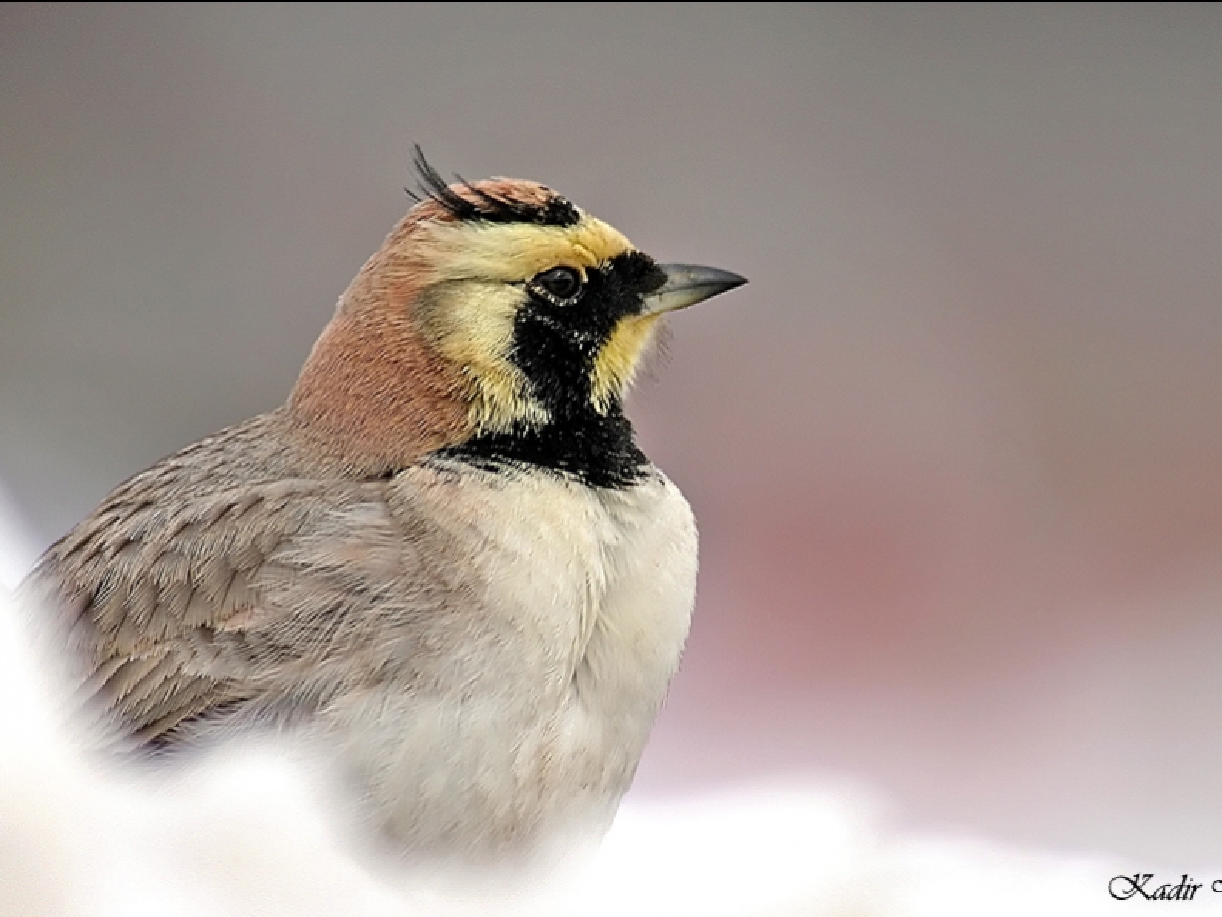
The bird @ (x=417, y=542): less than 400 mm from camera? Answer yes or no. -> yes
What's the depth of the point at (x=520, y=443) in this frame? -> 256 mm
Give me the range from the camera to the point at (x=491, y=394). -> 256 mm
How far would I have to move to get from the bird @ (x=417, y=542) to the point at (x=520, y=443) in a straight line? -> 19 mm
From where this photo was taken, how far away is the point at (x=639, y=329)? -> 269 mm
